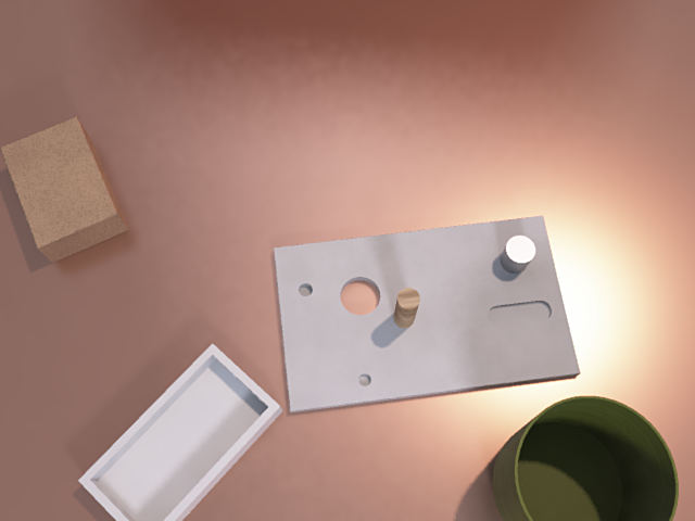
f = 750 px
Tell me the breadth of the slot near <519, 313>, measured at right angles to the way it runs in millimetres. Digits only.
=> 15
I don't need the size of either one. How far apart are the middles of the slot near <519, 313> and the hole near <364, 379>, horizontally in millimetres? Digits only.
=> 122
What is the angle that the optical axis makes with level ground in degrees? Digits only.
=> 70
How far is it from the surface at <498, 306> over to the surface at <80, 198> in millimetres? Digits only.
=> 315
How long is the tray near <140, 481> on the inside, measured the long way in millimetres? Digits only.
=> 112
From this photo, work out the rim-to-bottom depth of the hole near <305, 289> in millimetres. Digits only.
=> 6
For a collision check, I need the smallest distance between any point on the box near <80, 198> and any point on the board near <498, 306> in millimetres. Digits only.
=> 113
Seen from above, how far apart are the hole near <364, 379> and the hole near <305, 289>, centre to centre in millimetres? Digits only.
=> 79
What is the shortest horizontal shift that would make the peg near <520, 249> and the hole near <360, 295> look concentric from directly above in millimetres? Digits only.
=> 117
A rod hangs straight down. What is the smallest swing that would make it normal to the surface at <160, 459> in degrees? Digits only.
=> 0
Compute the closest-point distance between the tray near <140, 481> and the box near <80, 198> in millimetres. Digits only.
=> 119
